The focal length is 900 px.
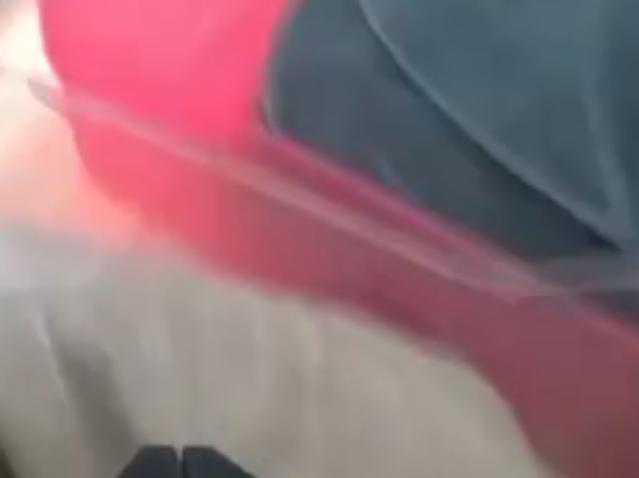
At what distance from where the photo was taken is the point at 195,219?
0.255 m

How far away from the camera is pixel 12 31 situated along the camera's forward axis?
0.999 ft

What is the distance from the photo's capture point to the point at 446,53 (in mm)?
243

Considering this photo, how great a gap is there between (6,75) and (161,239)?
0.279 feet

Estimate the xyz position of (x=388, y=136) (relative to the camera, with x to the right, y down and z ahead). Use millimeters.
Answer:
(16, -26, 244)

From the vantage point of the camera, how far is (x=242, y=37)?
0.293 m

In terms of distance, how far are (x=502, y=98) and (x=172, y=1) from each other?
0.349 feet

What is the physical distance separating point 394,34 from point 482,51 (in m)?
0.025

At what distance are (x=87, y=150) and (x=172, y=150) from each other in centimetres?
3.5

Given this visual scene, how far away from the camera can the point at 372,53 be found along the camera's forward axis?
0.253 m

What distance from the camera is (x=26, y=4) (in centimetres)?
31.3

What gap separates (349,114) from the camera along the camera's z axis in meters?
0.250

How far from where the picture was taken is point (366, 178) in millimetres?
242

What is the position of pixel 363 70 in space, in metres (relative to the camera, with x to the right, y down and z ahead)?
(0.010, -0.044, 0.253)

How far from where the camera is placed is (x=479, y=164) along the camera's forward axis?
23.4 cm

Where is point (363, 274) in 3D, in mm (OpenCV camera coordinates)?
(10, 9, 234)
